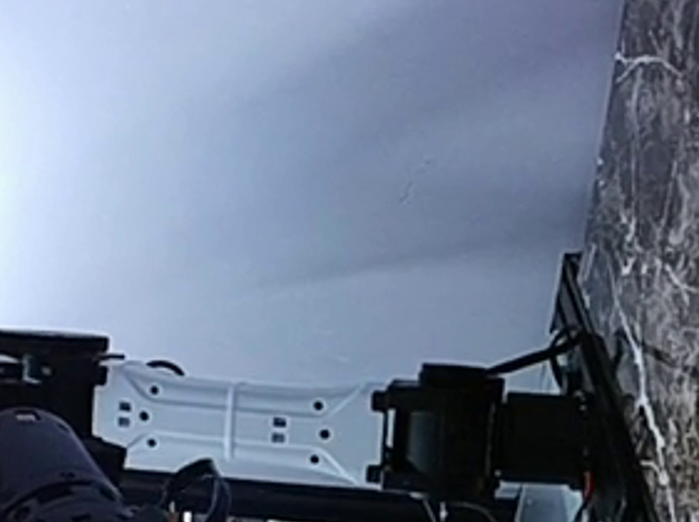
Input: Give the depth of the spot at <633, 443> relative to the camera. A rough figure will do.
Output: 486 mm.
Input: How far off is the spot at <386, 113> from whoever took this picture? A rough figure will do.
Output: 682 mm.
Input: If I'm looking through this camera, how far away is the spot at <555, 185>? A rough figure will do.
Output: 688 mm.
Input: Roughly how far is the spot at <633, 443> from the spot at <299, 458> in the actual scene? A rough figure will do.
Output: 208 mm.
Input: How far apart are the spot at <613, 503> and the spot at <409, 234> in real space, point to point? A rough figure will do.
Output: 318 mm.
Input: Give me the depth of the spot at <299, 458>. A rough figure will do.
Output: 527 mm.
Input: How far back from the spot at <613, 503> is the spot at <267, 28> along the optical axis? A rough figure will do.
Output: 181 mm.
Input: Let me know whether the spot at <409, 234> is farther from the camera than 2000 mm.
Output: No.
